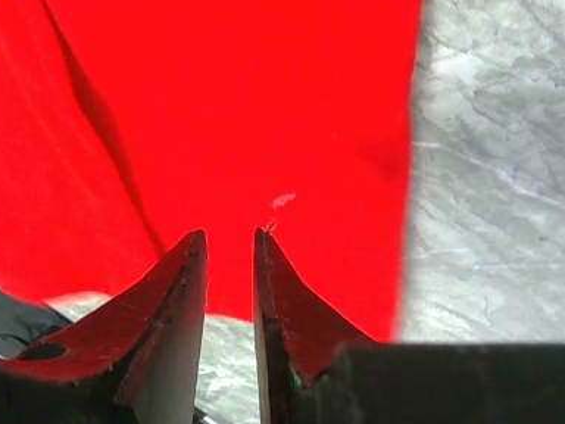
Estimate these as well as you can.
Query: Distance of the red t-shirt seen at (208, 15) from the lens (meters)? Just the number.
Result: 0.163
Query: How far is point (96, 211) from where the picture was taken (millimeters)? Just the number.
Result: 254
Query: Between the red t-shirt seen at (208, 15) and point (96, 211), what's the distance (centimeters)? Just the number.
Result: 12.3
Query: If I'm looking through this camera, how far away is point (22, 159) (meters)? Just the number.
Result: 0.249
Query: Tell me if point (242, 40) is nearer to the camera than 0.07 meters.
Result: no
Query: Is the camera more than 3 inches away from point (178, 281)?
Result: yes
